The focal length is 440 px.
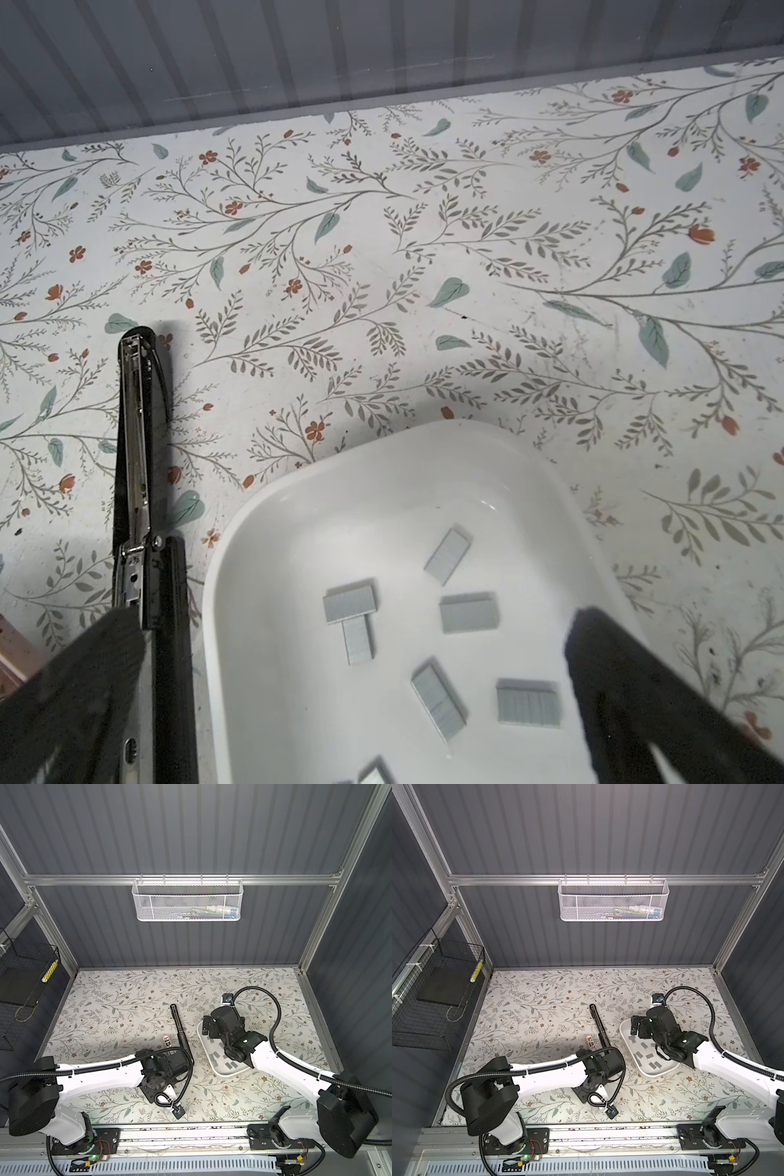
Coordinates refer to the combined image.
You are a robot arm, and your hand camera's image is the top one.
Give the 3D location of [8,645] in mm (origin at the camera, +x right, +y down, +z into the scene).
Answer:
(-188, 116, 202)

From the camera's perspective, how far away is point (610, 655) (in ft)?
0.273

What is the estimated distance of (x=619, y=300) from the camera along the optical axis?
0.304 meters

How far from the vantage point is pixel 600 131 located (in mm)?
369

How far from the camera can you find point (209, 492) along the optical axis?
0.895 ft

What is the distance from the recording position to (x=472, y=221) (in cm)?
34.3

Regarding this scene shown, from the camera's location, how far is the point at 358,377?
29.7 centimetres

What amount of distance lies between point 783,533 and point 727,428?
54mm

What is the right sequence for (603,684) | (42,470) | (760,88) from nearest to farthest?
(603,684) → (42,470) → (760,88)

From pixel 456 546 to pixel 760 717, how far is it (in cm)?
14.4

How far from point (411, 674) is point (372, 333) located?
193mm

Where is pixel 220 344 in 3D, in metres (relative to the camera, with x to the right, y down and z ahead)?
(-0.129, -0.034, 0.318)

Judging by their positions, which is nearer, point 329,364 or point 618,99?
point 329,364

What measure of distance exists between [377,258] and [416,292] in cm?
4.3

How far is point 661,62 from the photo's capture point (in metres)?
0.408

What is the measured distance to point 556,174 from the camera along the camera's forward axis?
0.354 metres

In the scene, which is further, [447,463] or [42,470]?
[42,470]
